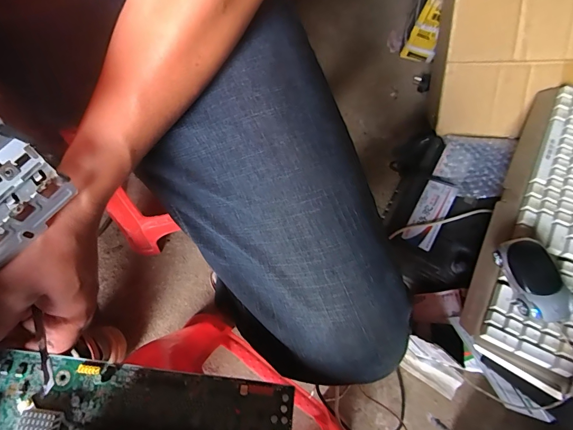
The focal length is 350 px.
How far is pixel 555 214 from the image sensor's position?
0.49 m

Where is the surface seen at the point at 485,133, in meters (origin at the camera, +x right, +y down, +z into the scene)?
(0.348, -0.143, 0.634)

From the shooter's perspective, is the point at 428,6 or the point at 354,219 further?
the point at 428,6

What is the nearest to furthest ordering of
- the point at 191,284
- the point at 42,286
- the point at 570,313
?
1. the point at 42,286
2. the point at 570,313
3. the point at 191,284

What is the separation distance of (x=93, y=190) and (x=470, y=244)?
0.57m

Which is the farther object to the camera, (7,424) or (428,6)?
(428,6)

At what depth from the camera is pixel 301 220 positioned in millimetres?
255

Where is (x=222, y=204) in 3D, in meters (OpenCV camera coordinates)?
(-0.053, -0.009, 0.287)

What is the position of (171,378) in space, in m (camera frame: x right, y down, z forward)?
(-0.083, 0.118, 0.248)

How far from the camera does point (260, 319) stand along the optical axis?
27.4 centimetres

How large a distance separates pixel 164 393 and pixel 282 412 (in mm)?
85

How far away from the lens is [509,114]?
0.62 meters

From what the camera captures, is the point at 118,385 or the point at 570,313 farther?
the point at 570,313

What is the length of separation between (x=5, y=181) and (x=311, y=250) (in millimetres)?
198

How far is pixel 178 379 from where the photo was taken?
24.8 cm

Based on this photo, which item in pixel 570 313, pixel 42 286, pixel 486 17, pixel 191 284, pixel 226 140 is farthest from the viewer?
pixel 191 284

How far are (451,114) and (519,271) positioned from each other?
31.7 centimetres

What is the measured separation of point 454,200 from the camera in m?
0.62

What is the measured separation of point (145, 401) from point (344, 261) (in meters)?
0.17

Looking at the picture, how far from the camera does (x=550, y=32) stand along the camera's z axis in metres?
0.57

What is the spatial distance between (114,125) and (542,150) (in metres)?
0.58

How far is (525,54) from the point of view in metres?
0.59

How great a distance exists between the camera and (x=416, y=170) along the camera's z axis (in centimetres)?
68.0
